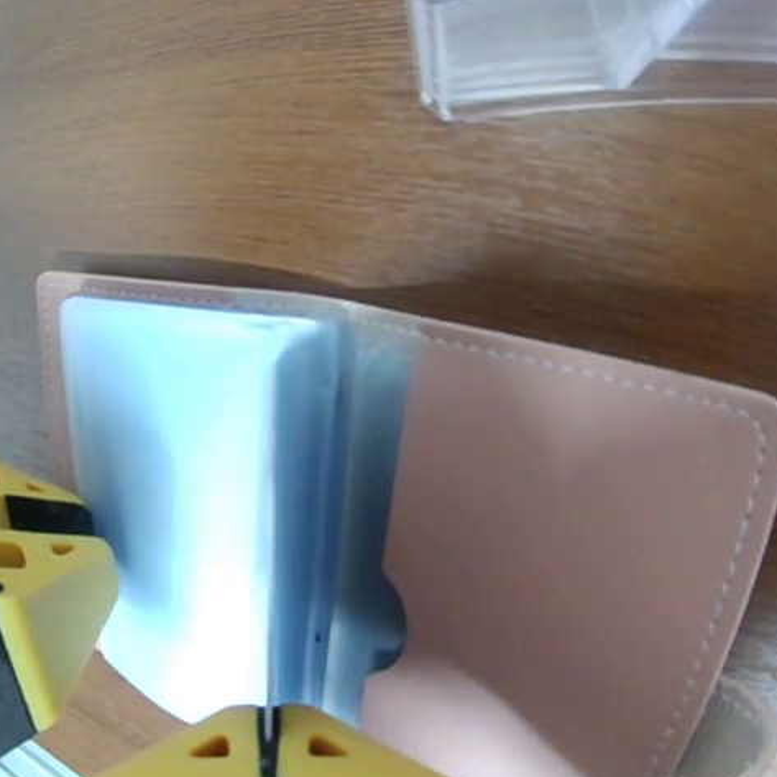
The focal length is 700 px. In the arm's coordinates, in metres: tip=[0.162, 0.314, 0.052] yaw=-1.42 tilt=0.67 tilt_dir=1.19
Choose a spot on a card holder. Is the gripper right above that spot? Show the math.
Card holder: at (473, 541)
Spot straight below the gripper: (396, 632)
Offset right in the picture ≈ 0.012 m
Offset up in the picture ≈ 0.021 m
Picture right, in the arm's axes = (cos(yaw), sin(yaw)) = (cos(-1.42), sin(-1.42)) = (0.150, -0.989)
Picture up, in the arm's axes = (-sin(yaw), cos(yaw)) = (0.989, 0.150)
Move = offset right × picture right + offset up × picture up = 0.012 × (0.150, -0.989) + 0.021 × (0.989, 0.150) = (0.023, -0.009) m
Target = tip + move = (0.162, 0.314) + (0.023, -0.009) = (0.185, 0.305) m
Length of the move = √(0.023² + (-0.009)²) = 0.025 m
Lined up (within 0.02 m)? 0.025 ≥ 0.02, so no
